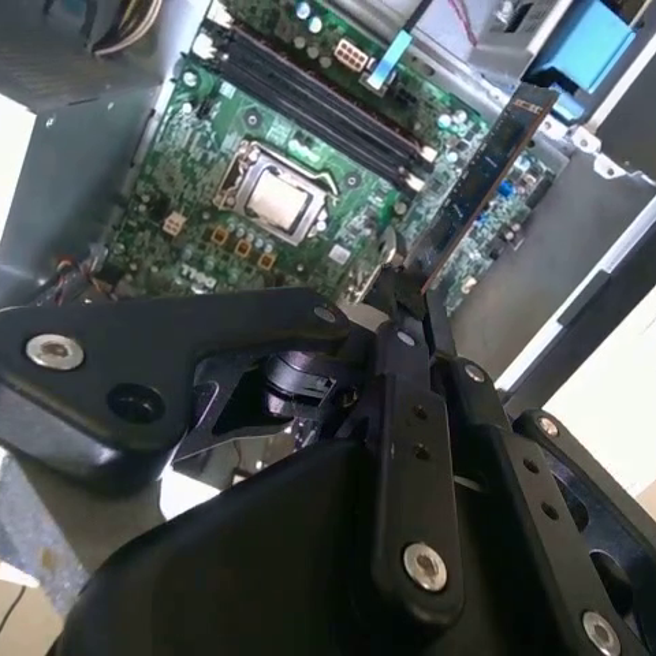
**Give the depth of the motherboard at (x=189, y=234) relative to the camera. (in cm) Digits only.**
38.6

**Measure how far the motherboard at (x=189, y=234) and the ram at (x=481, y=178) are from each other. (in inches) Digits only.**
11.4

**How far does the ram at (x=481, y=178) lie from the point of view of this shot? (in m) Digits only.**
0.154

